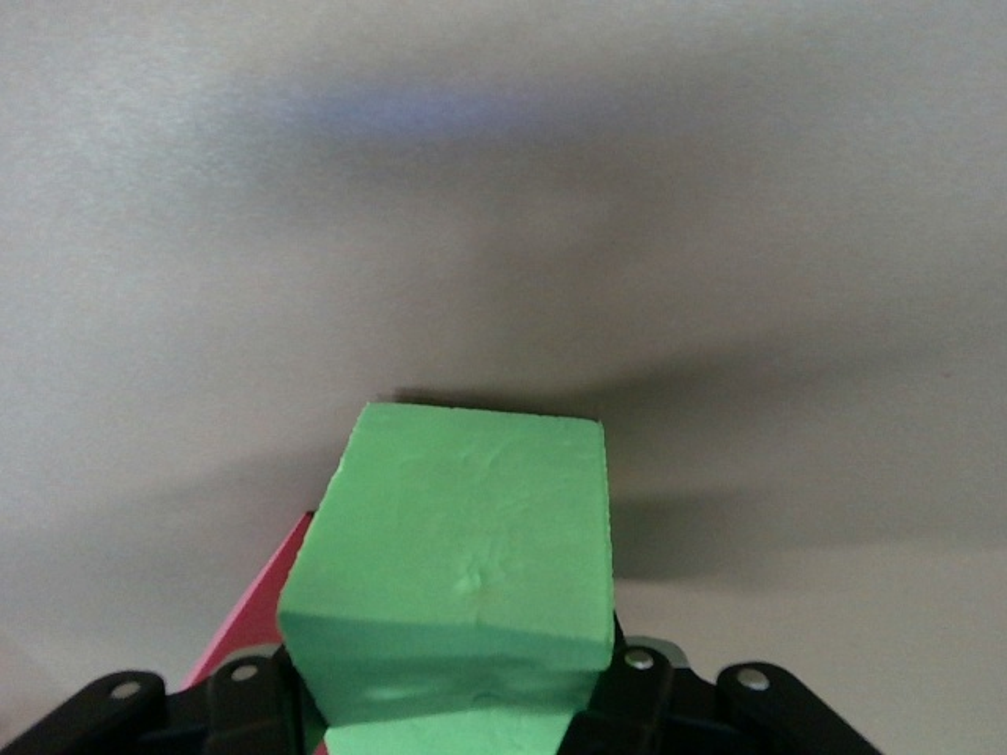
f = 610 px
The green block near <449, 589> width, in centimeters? Approximately 5.9cm.
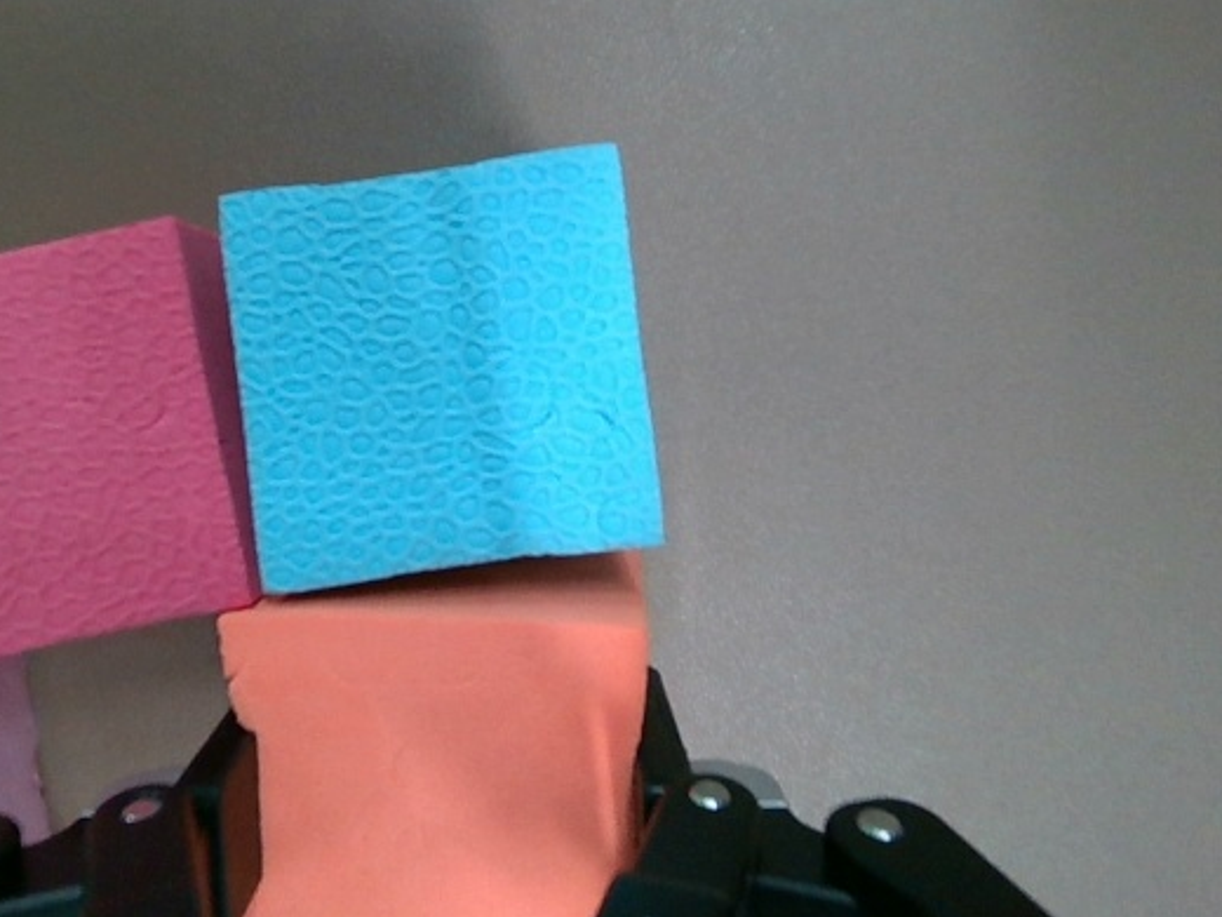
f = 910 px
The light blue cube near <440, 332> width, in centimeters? Approximately 5.7cm.
